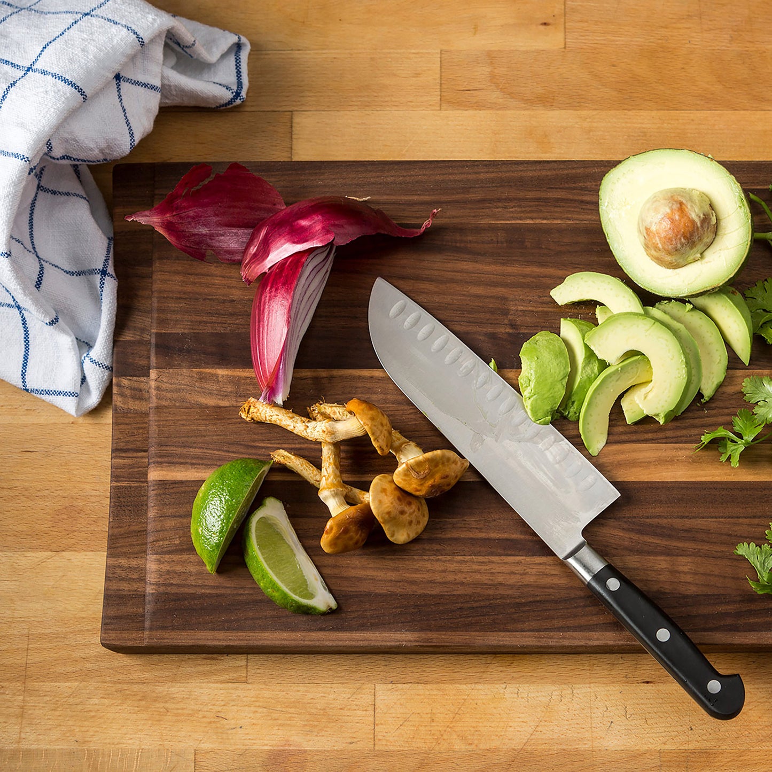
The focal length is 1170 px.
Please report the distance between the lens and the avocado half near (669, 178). 0.614 m
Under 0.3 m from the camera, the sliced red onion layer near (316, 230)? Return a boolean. false
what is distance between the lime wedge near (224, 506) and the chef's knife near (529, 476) 0.162 m
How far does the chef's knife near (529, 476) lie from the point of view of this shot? 0.623 m
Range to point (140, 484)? 0.652 m
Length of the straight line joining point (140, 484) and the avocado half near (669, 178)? 0.332 m
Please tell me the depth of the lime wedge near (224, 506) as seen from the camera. 0.599 m
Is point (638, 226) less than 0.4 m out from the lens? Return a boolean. false
